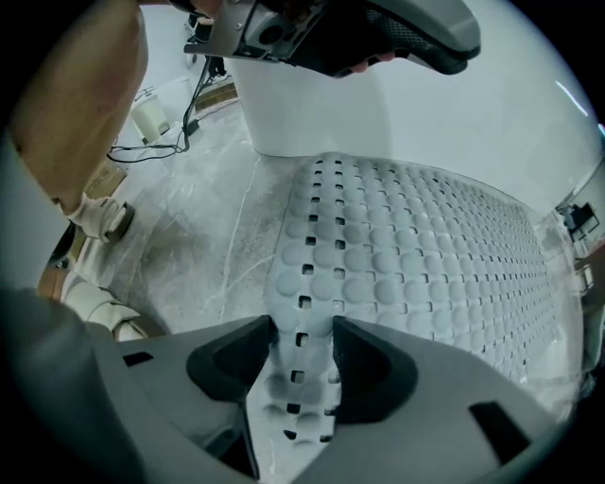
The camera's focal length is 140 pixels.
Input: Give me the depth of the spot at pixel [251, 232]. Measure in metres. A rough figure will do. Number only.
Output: 0.17
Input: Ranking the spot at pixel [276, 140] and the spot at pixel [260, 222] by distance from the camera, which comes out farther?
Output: spot at pixel [276, 140]
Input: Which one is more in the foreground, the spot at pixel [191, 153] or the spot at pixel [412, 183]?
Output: spot at pixel [412, 183]
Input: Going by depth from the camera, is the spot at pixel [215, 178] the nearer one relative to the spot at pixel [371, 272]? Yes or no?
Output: no
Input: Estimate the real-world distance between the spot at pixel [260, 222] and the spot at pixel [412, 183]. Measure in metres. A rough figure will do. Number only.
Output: 0.21
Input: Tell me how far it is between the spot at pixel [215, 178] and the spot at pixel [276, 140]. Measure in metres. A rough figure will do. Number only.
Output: 0.14
